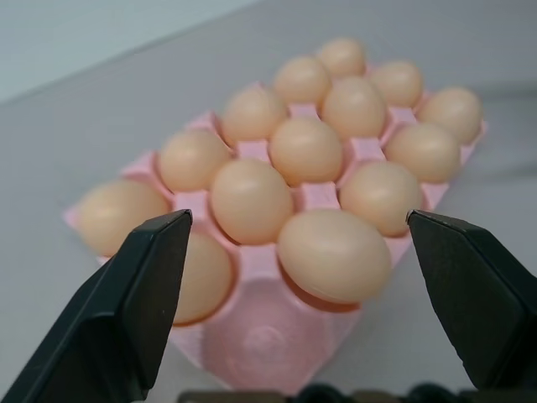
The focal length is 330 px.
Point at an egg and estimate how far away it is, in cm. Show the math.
Position in the image: (332, 253)
Endpoints: (282, 229), (386, 281)
Size in the image = sqrt((386 - 282)^2 + (281 - 229)^2) = 116 px
Real size ≈ 4.9 cm
Distance from the camera = focal length * real size / size in the image = 330 * 4.9 / 116 = 13.9 cm
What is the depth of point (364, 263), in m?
0.134
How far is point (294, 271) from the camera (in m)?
0.138
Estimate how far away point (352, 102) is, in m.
0.197
